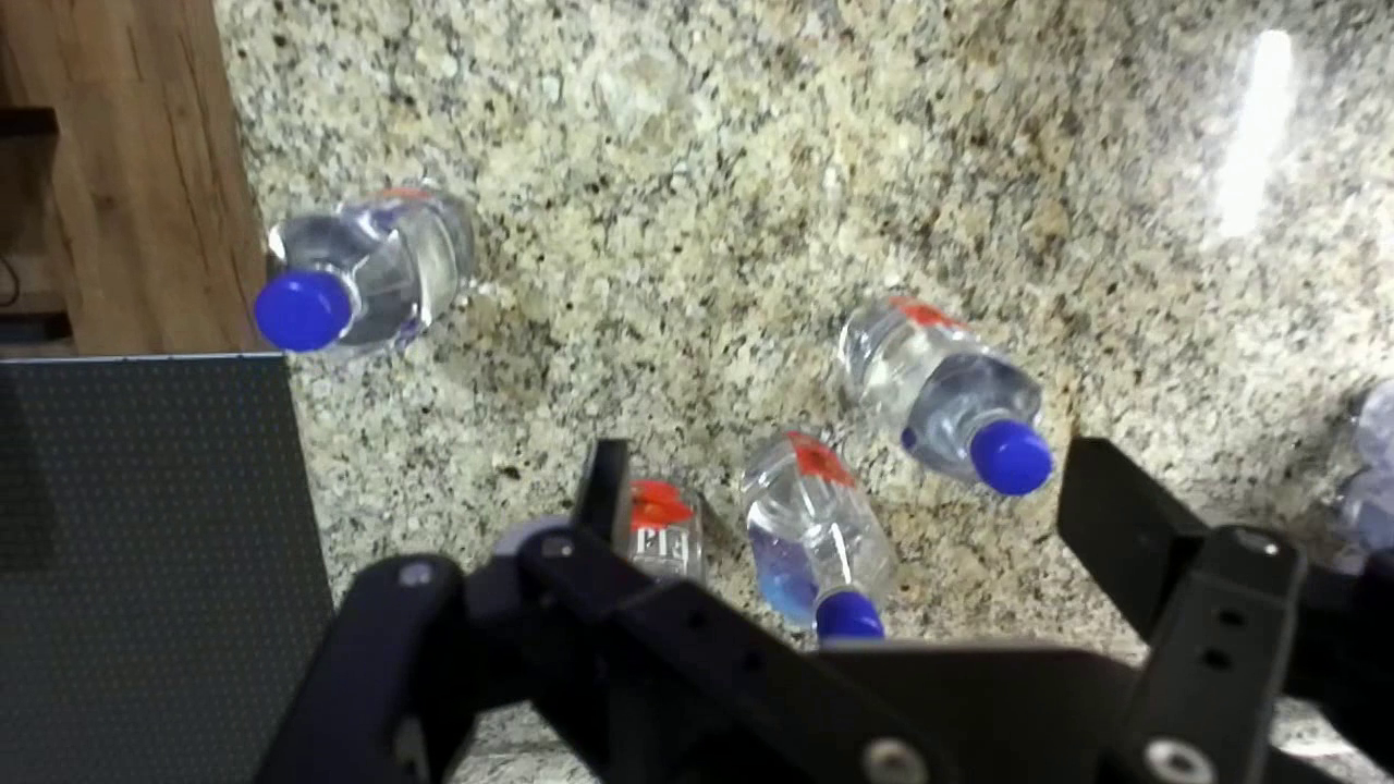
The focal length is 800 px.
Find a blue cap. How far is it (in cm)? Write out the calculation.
Location: (1011, 458)
Edges: (994, 421), (1028, 492)
Apparent span = √((1028 − 994)² + (492 − 421)²) = 79 px
True span ≈ 3.3 cm
Depth = focal length × true span / apparent span = 800 × 3.3 / 79 = 33.4 cm
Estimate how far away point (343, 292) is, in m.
0.312
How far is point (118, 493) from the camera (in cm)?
143.9
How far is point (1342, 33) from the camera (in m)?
0.459
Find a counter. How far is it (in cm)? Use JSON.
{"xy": [675, 163], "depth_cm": 46.3}
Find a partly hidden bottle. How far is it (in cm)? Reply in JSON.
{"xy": [667, 544], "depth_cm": 44.2}
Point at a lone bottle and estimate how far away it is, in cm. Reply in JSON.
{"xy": [377, 256], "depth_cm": 33.2}
